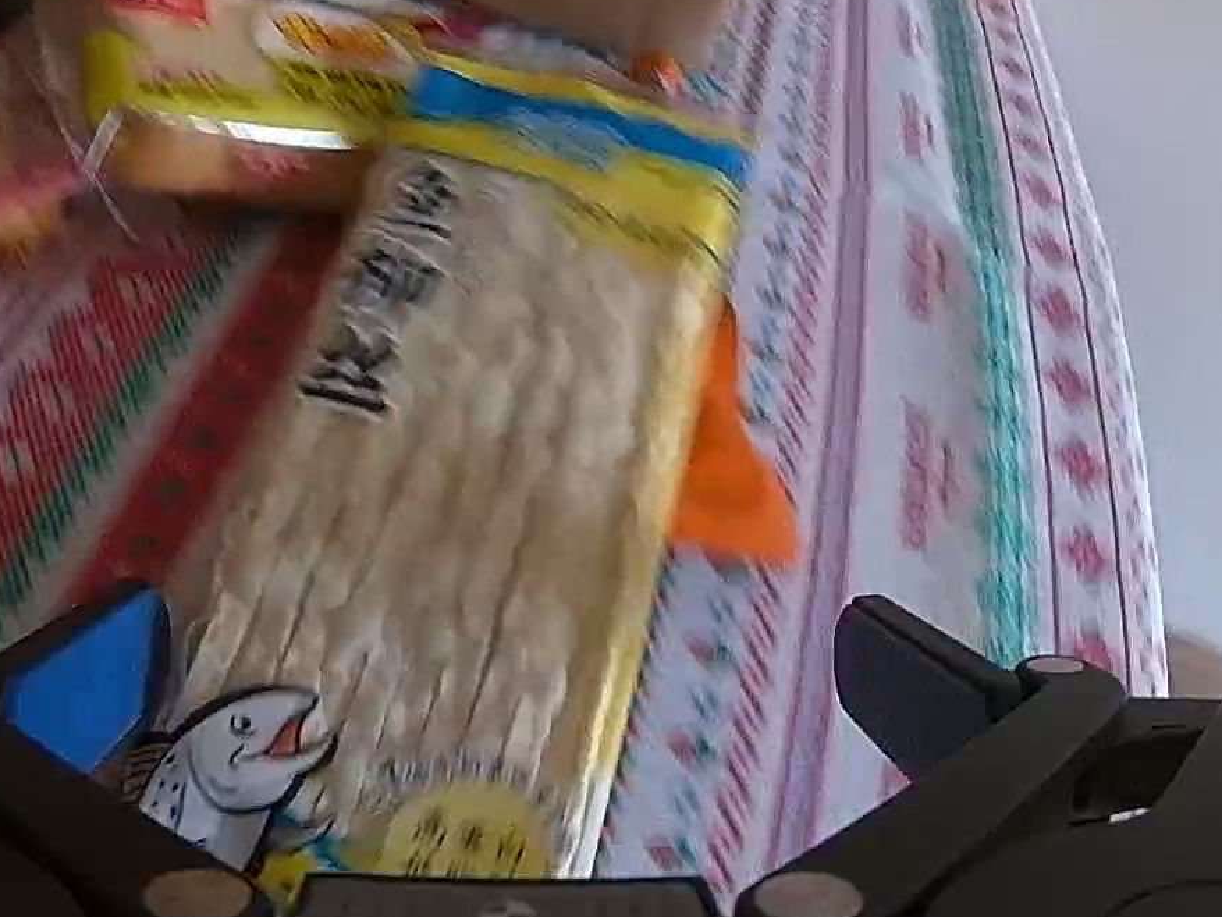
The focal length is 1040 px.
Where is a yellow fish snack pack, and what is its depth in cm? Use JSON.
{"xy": [419, 592], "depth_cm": 14.4}
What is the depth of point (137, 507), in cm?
16.3
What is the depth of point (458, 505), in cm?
15.1
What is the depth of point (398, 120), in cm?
19.1
